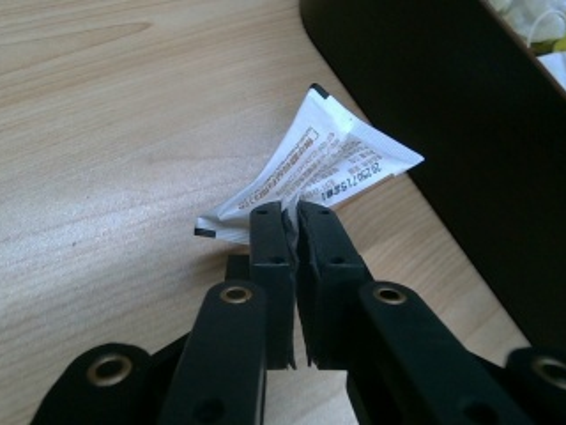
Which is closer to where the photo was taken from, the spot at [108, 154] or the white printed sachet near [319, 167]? the white printed sachet near [319, 167]
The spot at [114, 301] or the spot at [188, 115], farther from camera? the spot at [188, 115]
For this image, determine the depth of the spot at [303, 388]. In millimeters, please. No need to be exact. 121 millimetres
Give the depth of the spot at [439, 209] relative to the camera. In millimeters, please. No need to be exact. 156 millimetres
